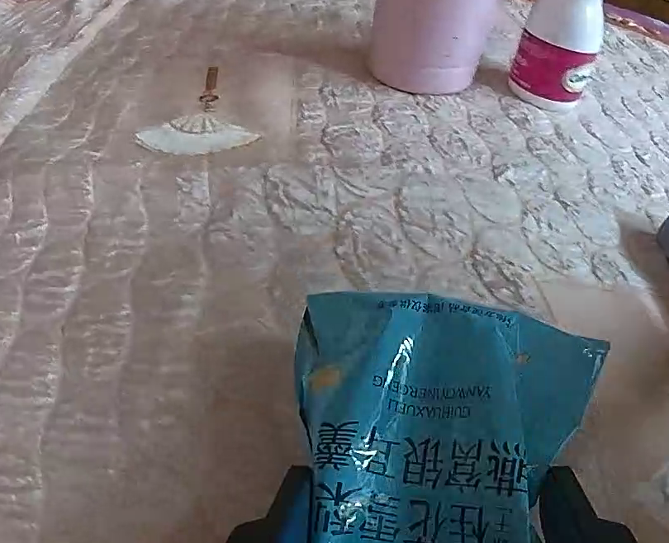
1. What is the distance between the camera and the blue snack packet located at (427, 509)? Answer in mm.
94
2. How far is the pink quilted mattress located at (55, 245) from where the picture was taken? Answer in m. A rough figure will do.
0.21
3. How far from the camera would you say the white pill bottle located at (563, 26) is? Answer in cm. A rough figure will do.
25
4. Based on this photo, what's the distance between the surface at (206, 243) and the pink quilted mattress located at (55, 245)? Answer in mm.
75
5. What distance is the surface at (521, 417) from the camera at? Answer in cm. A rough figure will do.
11
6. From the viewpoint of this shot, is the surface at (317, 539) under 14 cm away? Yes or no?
yes
